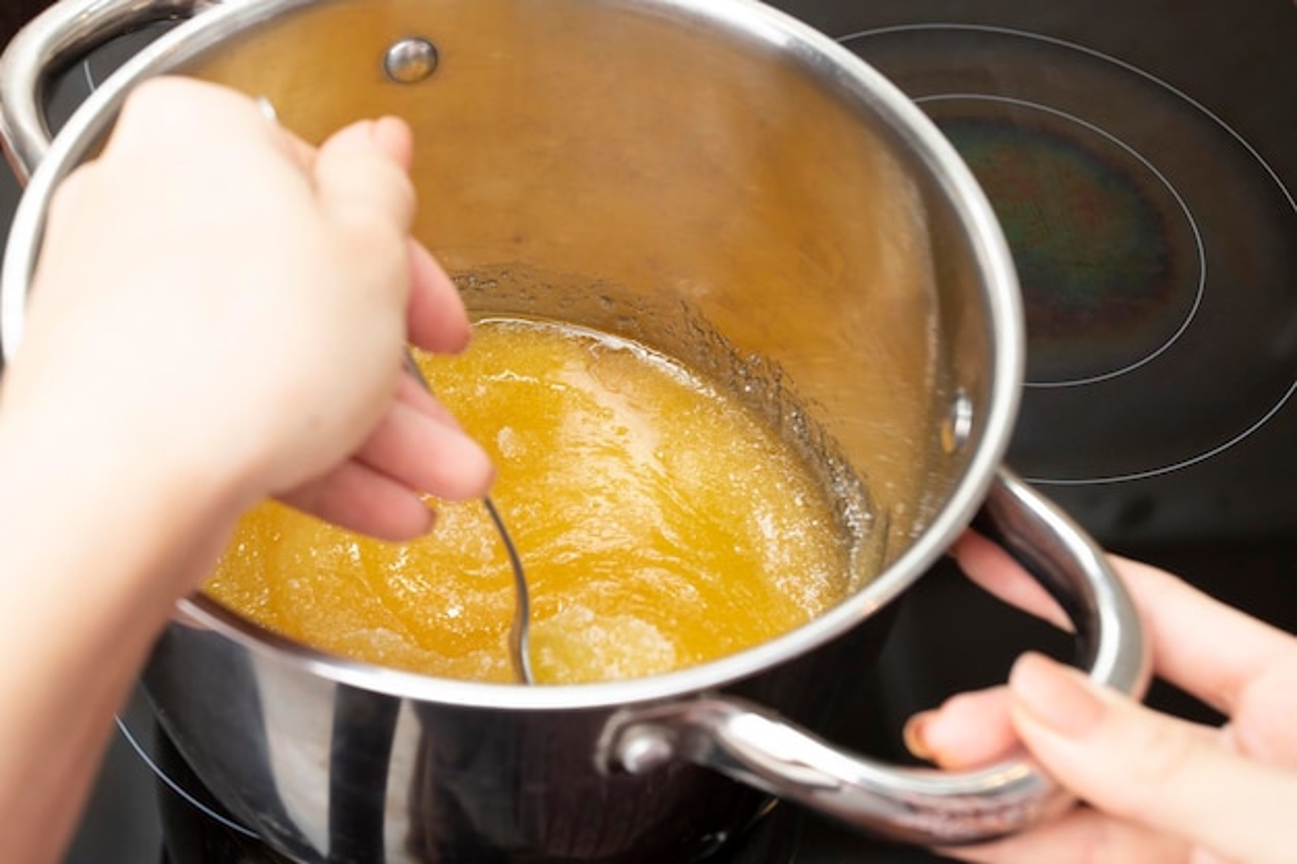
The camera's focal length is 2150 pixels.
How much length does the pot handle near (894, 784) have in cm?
10 cm
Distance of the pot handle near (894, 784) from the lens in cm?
39 cm
